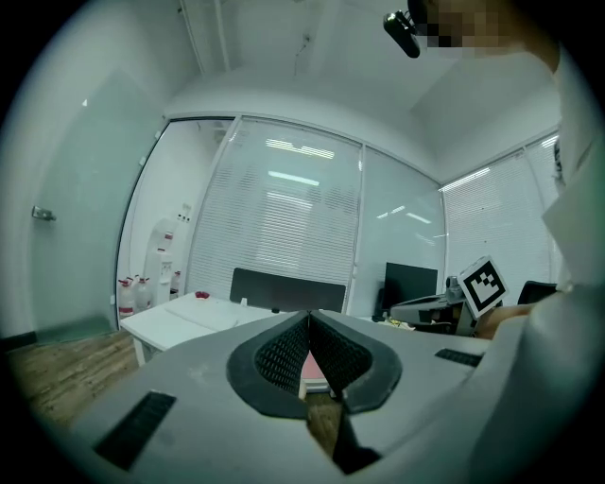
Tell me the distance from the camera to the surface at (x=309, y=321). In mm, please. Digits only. 101
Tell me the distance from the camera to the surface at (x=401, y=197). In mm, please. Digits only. 1238
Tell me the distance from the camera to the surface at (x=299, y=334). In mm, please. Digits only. 90
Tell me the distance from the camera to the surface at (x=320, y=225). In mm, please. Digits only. 1058
